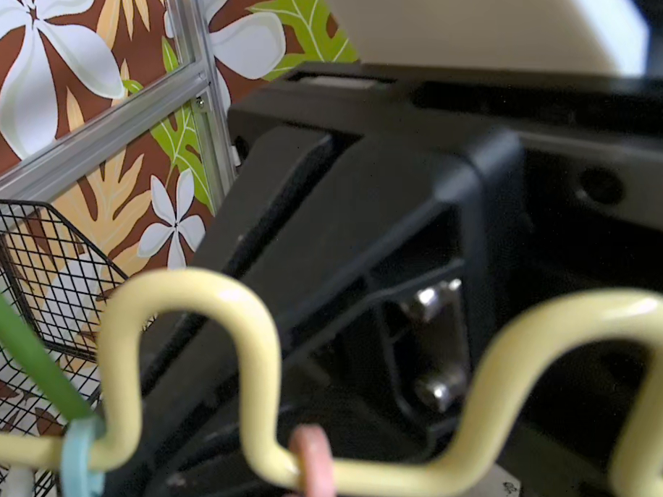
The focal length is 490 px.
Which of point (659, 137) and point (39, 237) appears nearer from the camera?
point (659, 137)

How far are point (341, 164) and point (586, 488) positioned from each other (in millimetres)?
66

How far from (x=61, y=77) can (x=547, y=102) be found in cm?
43.4

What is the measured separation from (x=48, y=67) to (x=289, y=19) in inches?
10.87

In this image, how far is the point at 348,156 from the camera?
3.39 inches

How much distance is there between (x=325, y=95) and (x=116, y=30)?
1.506ft

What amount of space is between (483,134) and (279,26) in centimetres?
53.7

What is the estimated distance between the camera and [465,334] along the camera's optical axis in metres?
0.089

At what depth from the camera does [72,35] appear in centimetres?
41.0

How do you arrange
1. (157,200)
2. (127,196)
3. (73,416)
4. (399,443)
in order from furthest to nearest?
(157,200), (127,196), (399,443), (73,416)

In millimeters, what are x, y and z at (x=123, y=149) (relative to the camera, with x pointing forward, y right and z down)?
(489, -223, -101)

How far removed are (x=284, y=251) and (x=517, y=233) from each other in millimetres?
36

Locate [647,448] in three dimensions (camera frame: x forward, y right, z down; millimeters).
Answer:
(83, 41, 26)

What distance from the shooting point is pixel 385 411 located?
0.104 m

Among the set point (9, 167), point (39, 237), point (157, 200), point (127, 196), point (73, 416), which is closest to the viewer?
point (73, 416)

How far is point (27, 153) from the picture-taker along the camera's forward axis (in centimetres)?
36.7

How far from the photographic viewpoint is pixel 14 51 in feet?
1.145

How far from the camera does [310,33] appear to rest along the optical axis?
0.558 m

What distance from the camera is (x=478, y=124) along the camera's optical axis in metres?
0.082

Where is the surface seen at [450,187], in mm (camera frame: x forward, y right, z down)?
(76, 15, -8)

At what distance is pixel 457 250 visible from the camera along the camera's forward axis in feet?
0.262

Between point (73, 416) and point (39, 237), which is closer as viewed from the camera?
point (73, 416)

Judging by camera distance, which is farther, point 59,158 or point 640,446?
point 59,158
